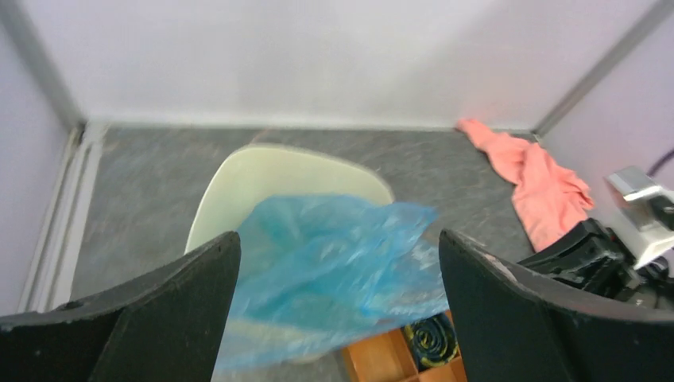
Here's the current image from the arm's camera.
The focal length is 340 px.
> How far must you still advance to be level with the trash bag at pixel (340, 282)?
About 2.6 in.
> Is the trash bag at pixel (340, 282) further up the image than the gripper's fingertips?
No.
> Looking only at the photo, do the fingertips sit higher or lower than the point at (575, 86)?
Lower.
